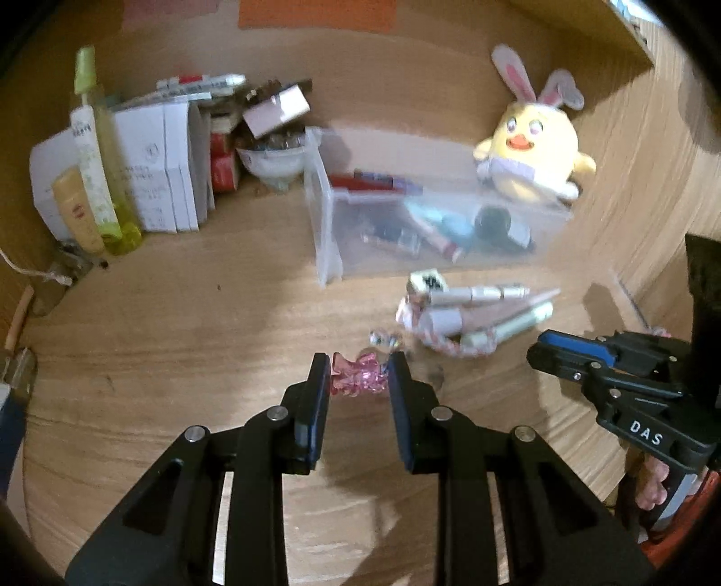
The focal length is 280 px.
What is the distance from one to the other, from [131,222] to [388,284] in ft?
0.87

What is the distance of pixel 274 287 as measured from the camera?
204 mm

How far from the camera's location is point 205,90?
17.7cm

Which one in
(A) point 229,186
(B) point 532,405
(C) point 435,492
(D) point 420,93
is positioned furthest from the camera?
(D) point 420,93

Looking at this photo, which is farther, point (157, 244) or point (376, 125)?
point (376, 125)

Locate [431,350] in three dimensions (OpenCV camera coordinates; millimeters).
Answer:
(49, 40, 182)

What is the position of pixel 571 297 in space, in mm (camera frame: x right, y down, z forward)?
(237, 7, 244)

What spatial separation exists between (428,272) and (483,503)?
0.18 meters

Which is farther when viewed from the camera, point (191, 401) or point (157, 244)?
point (157, 244)

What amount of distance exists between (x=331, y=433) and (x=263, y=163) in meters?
0.28

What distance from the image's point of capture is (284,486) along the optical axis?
11.1cm

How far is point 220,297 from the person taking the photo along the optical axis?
19.0 cm

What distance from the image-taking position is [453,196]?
0.18 meters

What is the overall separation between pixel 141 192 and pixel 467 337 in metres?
0.32

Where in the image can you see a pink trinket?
[356,381]

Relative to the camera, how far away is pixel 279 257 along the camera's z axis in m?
0.23

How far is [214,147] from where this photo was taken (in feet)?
0.77

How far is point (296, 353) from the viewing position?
0.17 metres
